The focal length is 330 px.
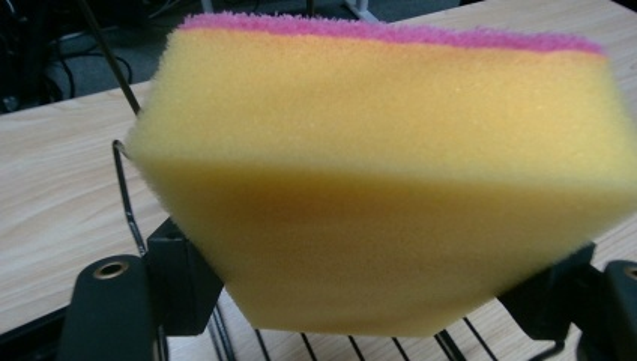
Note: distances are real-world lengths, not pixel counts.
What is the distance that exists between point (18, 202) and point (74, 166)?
39mm

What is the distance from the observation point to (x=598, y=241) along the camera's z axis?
0.215 m

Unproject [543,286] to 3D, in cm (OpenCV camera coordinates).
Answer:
(5.0, 2.3, 7.2)

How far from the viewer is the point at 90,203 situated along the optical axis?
0.716 ft

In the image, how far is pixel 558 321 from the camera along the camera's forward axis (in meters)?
0.073

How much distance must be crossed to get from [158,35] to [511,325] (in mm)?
1729

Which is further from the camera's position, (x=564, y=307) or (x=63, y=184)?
(x=63, y=184)

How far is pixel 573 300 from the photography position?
0.071 metres

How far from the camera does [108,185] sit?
0.227 metres

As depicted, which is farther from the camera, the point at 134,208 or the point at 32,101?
the point at 32,101

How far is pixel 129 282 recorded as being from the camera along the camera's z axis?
0.200 ft

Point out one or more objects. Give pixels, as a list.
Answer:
- sponge (383, 173)

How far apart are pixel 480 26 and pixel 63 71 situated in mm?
1560

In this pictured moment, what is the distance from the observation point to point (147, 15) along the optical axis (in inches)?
52.05

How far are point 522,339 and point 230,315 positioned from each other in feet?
0.529

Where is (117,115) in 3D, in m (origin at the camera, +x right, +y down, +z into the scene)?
(-0.167, -0.055, 0.269)

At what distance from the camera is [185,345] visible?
170 millimetres

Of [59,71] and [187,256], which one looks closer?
[187,256]
